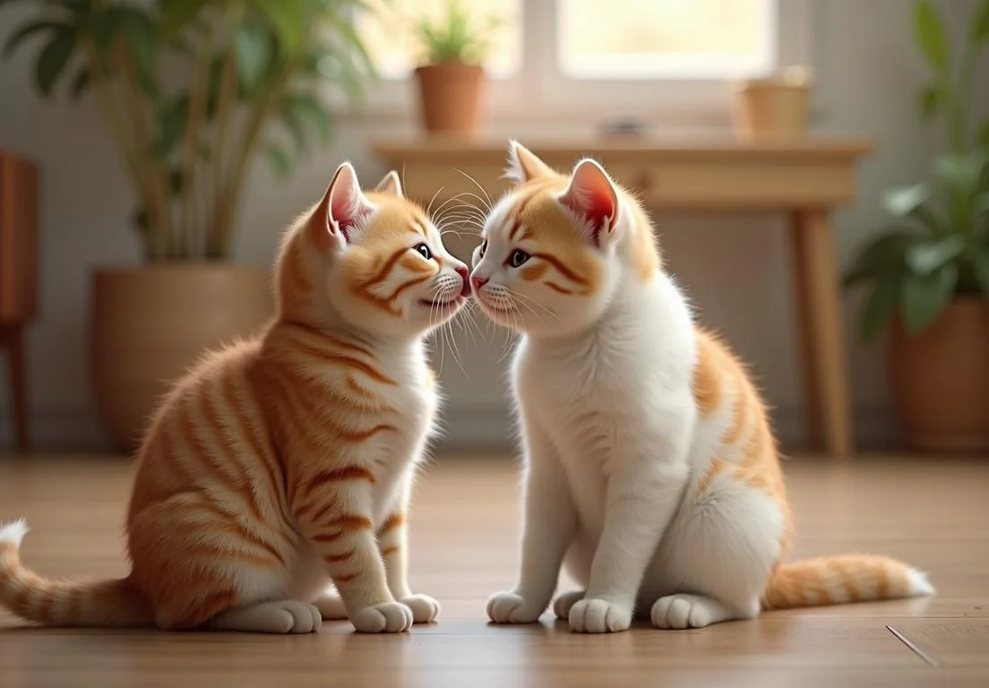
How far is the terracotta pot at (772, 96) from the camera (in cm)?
366.2
